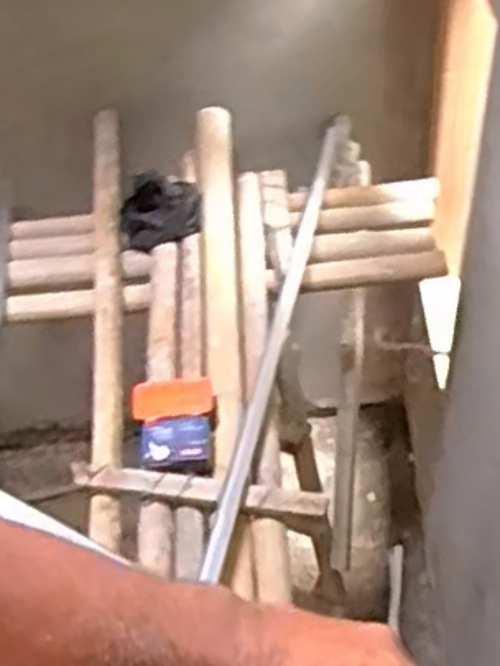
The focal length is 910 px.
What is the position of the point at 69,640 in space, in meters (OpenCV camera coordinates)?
(-0.086, 0.143, 0.470)

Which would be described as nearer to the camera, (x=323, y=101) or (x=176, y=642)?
(x=176, y=642)

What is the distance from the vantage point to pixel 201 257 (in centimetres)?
207.6

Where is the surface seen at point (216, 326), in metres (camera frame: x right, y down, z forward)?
(-0.070, -0.020, 1.920)

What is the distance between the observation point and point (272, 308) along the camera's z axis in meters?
1.932

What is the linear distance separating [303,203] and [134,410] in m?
0.723

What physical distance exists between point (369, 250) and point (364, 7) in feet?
2.317

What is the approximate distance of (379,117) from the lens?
2.512 metres

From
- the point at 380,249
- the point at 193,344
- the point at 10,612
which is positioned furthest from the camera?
the point at 380,249

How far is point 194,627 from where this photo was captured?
503 millimetres

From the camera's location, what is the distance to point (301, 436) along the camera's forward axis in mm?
2120

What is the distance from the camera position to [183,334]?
6.389ft

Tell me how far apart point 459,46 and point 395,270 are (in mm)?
621

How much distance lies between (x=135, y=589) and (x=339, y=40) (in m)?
2.159

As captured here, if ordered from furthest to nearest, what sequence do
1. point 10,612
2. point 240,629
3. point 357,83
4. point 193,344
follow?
point 357,83 → point 193,344 → point 240,629 → point 10,612

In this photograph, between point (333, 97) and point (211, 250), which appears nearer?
point (211, 250)

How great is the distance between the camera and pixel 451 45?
2236 mm

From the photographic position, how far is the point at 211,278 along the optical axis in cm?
201.9

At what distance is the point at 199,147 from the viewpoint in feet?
7.483

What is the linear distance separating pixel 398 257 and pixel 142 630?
168.0 centimetres

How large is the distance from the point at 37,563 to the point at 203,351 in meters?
1.418

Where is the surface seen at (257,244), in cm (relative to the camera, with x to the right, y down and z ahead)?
(1.7, -20.7, 207.9)

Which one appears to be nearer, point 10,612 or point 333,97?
point 10,612
